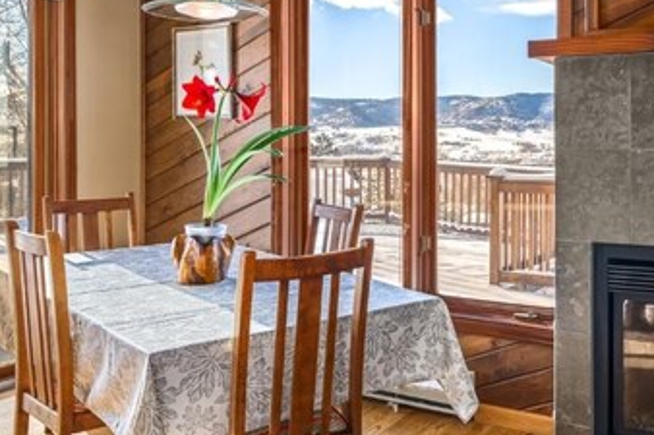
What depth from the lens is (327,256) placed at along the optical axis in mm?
1921

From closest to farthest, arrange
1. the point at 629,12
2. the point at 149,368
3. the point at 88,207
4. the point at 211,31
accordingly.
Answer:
the point at 149,368 < the point at 629,12 < the point at 88,207 < the point at 211,31

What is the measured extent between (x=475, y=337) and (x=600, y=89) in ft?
4.47

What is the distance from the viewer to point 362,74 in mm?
3691

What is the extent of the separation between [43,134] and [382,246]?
1.92 metres

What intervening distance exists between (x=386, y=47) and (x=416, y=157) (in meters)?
0.57

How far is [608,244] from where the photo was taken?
254 cm

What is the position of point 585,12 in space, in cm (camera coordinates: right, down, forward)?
(100, -80, 276)

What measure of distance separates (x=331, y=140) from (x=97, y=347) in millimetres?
1950

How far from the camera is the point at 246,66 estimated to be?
159 inches

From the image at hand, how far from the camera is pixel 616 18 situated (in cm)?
262

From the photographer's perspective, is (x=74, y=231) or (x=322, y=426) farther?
(x=74, y=231)

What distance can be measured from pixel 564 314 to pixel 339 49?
1.83 meters

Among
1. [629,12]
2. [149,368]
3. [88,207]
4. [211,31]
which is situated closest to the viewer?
[149,368]

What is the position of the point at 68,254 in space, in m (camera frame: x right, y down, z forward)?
(-1.07, 0.15, 3.28)

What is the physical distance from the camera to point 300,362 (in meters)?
1.99

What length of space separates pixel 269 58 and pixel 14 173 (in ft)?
4.75

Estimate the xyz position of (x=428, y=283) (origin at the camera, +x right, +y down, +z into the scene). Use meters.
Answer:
(0.49, 0.31, 3.54)

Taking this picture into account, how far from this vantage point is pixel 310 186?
393 cm

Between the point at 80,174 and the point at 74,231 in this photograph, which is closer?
the point at 74,231

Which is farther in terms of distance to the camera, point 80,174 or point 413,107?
point 80,174

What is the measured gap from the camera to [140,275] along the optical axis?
9.13 feet

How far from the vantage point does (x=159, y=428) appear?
1.90 meters
